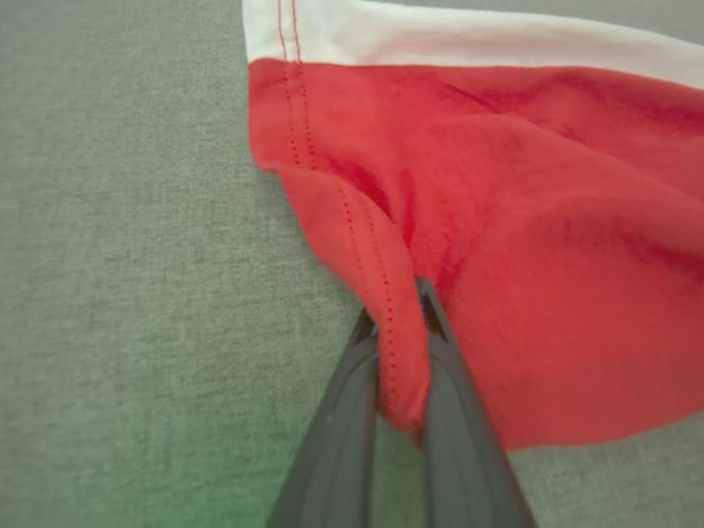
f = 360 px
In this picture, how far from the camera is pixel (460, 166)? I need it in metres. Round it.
Depth: 0.12 metres.

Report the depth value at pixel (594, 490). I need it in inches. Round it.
Pixel (594, 490) sits about 3 inches away.

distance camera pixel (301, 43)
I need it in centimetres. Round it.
About 13 centimetres from the camera.

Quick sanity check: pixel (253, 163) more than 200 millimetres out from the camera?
No

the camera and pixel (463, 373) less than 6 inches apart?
Yes

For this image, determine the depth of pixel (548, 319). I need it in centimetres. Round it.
Maybe 9 centimetres.

